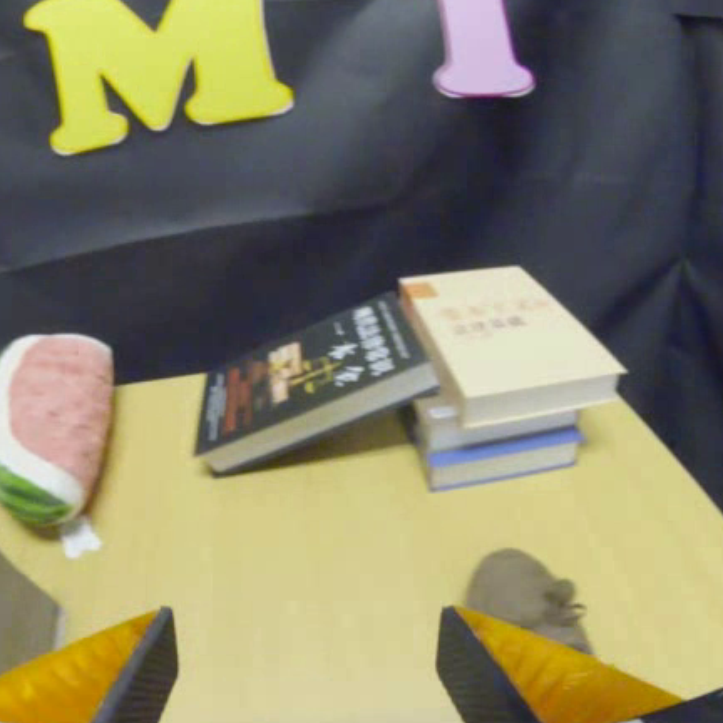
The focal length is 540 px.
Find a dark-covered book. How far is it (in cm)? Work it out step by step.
Location: (317, 379)
Opposite edges: (198, 429), (417, 339)
Apparent size = √((417 − 198)² + (429 − 339)²) = 237 px
Real size ≈ 26.0 cm
Distance from the camera = focal length × real size / apparent size = 540 × 26.0 / 237 = 59.2 cm
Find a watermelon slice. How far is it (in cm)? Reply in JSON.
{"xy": [42, 404], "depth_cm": 52.3}
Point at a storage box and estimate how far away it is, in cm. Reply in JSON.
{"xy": [5, 626], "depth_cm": 32.2}
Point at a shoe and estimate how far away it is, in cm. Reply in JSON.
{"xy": [517, 593], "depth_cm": 34.1}
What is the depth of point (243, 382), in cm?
62.5
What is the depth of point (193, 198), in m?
0.739
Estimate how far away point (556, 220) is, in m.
0.834
